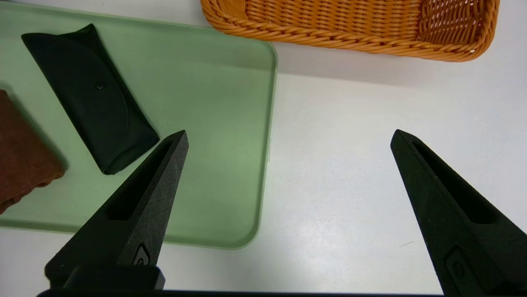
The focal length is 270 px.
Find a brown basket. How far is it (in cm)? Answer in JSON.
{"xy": [439, 30], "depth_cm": 31.9}
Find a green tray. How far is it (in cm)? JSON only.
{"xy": [198, 72], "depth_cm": 34.2}
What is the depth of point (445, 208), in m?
0.079
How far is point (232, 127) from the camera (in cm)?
34.4
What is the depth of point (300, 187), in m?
0.348
